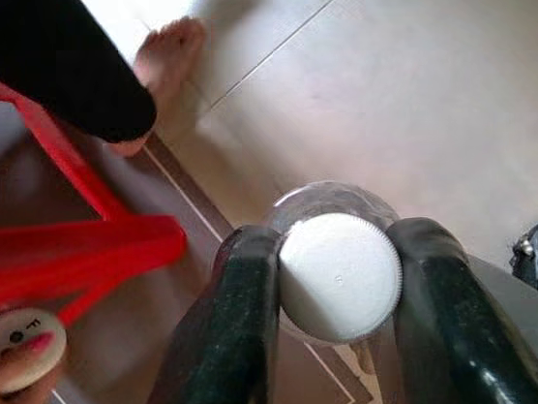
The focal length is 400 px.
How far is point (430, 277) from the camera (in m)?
0.071
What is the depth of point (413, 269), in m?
0.077
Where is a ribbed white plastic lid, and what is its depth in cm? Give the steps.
Position in the image: (341, 273)
Endpoints: (340, 213), (340, 342)
Size in the image = 342 - 213 = 129 px
True size ≈ 2.7 cm
Depth = focal length * true size / size in the image = 400 * 2.7 / 129 = 8.4 cm
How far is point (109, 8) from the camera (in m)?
0.633
